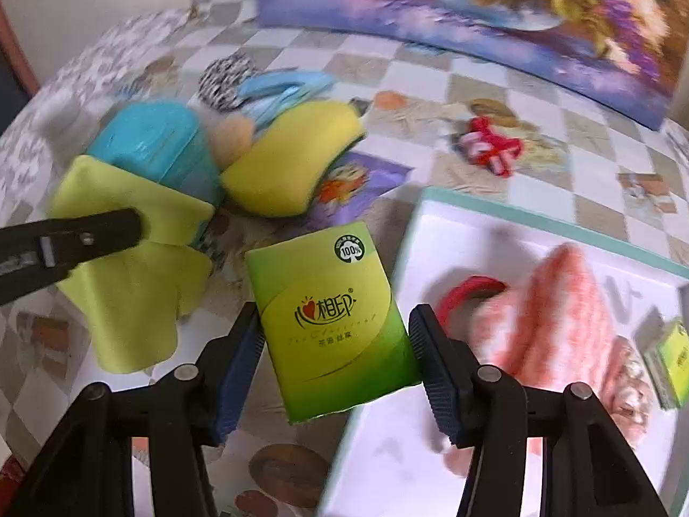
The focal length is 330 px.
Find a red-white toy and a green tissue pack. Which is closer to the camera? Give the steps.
Red-white toy: pixel (488, 145), depth ≈ 23.5 cm
Green tissue pack: pixel (333, 321), depth ≈ 10.4 cm
Comparison: 10.4 < 23.5
Closer to the camera: green tissue pack
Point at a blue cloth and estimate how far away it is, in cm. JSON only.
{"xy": [285, 90], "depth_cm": 23.7}
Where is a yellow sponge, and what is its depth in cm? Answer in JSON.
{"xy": [295, 162], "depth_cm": 20.5}
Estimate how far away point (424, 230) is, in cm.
22.0
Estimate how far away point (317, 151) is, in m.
0.21
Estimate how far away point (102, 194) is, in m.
0.13
